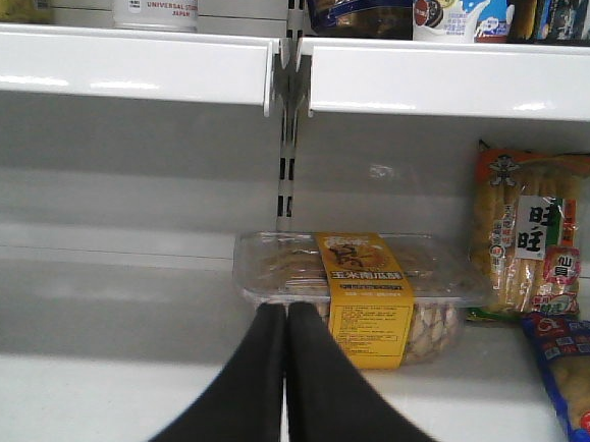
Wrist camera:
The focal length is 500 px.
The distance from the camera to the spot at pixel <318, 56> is 219 mm.
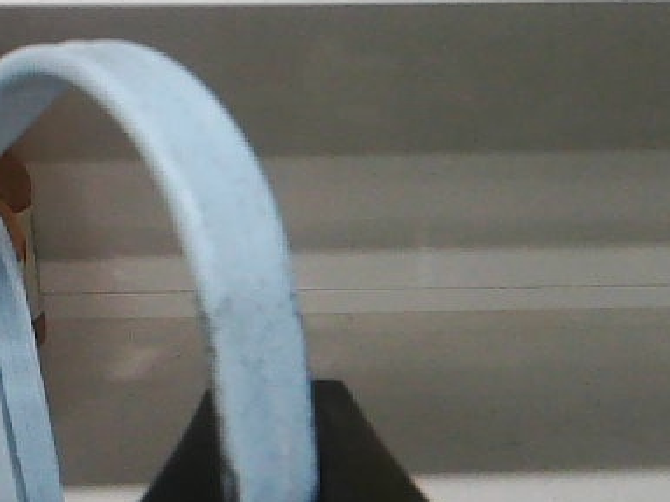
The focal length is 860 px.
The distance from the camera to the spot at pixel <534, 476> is 485 mm.
